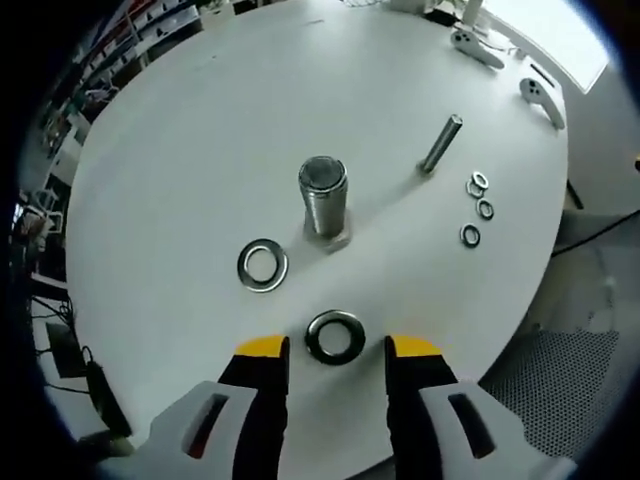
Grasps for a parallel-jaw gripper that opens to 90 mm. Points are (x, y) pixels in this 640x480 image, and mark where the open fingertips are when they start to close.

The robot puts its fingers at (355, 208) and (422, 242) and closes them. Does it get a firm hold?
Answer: No

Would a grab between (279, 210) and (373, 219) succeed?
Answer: Yes

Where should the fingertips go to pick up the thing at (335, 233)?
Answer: [[293, 193], [361, 222]]

